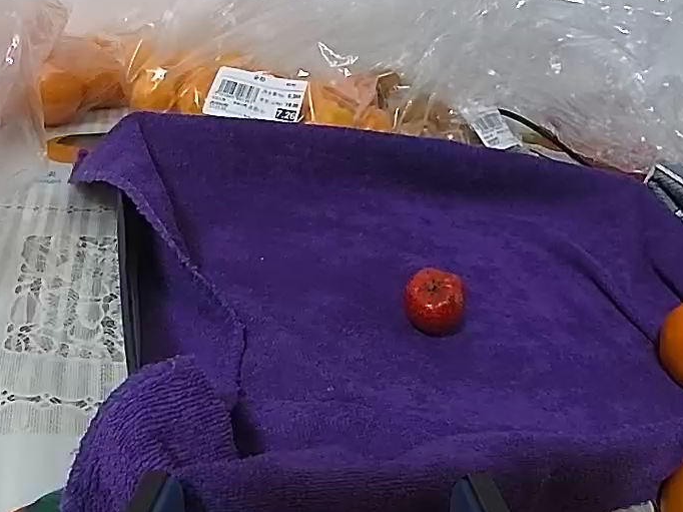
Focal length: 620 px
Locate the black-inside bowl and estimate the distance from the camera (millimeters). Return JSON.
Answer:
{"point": null, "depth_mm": null}
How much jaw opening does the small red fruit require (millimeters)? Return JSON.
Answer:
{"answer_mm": 24}
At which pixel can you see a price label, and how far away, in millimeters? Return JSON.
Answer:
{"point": [255, 97], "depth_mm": 350}
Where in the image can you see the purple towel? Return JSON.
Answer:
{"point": [430, 393]}
